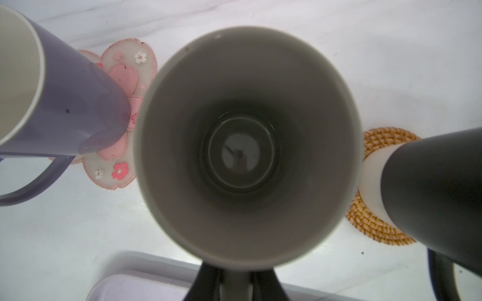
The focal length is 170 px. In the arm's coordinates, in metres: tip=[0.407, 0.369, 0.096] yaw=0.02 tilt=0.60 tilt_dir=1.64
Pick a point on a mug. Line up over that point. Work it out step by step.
Mug: pixel (66, 108)
Going straight down, the gripper lands at: (236, 240)
Error right in the picture ≈ -0.110 m
Error up in the picture ≈ 0.072 m
Picture right, in the arm's axes = (cos(yaw), sin(yaw)) = (cos(0.02), sin(0.02)) = (1.000, 0.020)
Picture up, in the arm's axes = (-sin(yaw), cos(yaw)) = (-0.020, 1.000)
Move = error right × picture right + error up × picture up = -0.110 × (1.000, 0.020) + 0.072 × (-0.020, 1.000) = (-0.111, 0.070) m
Target = tip + move = (0.407, 0.369) + (-0.111, 0.070) = (0.296, 0.439) m
Length of the move = √((-0.111)² + 0.070²) = 0.131 m
Already lined up (within 0.02 m)? 0.131 ≥ 0.02, so no
